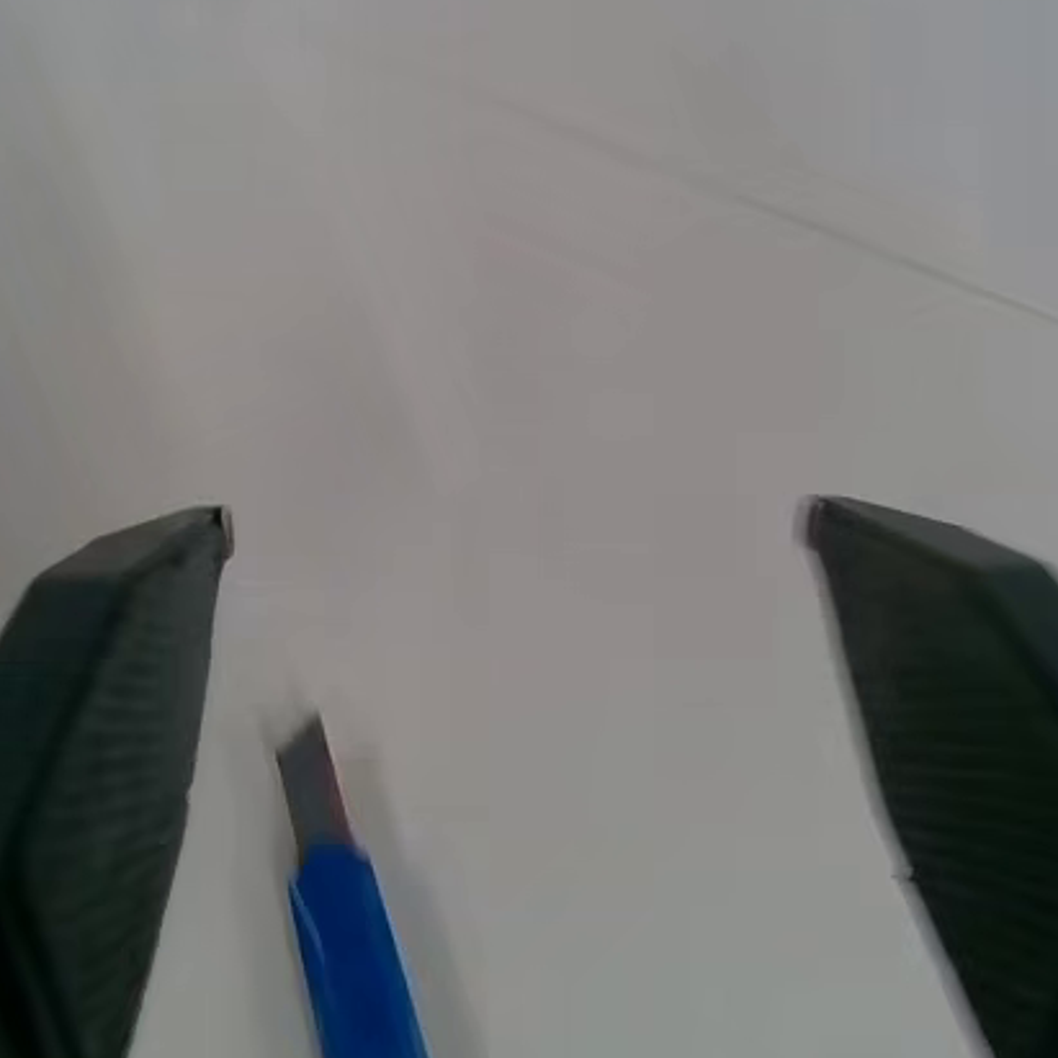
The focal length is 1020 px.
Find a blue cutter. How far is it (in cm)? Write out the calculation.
Position in the image: (338, 930)
Edge pixels: (292, 916), (382, 891)
Size in pixels = sqrt((382 - 292)^2 + (916 - 891)^2) = 93 px
Physical size ≈ 1.2 cm
Depth = focal length * physical size / size in pixels = 1020 * 1.2 / 93 = 13.2 cm
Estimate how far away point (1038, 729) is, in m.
0.064
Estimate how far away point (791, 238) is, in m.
0.216
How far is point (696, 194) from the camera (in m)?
0.213
